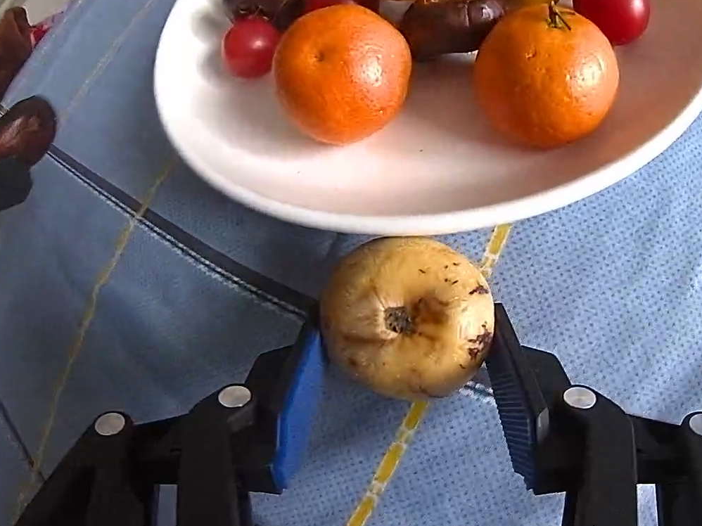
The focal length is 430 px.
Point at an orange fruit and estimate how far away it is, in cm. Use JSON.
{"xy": [342, 61], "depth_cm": 12.3}
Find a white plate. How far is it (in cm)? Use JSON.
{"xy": [435, 172], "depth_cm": 14.1}
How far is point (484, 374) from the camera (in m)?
0.122
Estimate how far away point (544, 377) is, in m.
0.086
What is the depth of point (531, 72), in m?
0.112
